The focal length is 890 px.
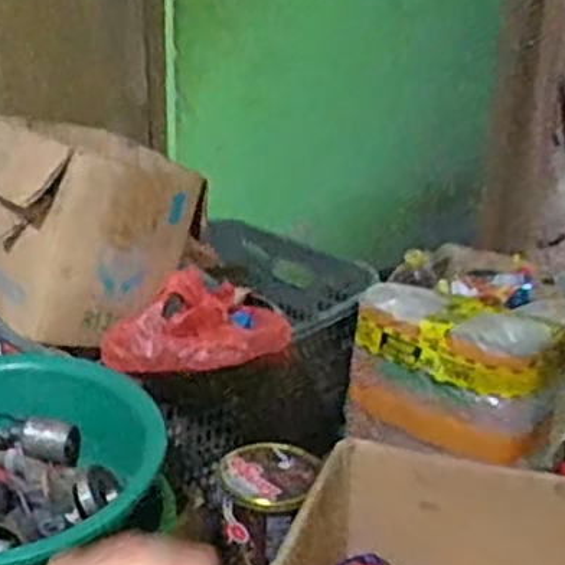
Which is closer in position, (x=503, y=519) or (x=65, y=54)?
(x=503, y=519)

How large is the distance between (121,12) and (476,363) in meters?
0.792

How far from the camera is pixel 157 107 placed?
1.571 meters

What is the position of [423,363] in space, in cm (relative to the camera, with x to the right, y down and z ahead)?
(19.3, 11.3, 124.7)

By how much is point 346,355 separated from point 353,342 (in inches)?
1.00

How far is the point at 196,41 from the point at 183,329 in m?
0.795

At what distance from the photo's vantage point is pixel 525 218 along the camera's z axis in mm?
2643

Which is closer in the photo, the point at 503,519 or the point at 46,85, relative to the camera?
the point at 503,519

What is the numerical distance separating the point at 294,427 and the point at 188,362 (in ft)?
0.995

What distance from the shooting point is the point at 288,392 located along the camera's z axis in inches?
50.49

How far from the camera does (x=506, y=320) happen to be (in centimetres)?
123.0

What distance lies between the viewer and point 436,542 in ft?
3.877

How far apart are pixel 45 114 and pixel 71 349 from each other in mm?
438

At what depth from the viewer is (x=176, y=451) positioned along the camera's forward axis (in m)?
1.182

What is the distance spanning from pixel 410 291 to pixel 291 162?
49.9cm

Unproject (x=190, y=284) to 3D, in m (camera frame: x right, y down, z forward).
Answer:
(-0.116, 0.003, 1.124)

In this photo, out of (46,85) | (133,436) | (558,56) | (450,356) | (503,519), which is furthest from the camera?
(558,56)

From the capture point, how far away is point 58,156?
109.9 cm

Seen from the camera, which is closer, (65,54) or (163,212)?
(163,212)

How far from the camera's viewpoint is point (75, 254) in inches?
44.34

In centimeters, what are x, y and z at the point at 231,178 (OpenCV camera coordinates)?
(-10.4, -21.0, 180.1)

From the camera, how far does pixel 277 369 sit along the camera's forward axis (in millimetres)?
1278

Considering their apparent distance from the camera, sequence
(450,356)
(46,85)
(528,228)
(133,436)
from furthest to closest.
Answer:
(528,228) → (46,85) → (450,356) → (133,436)
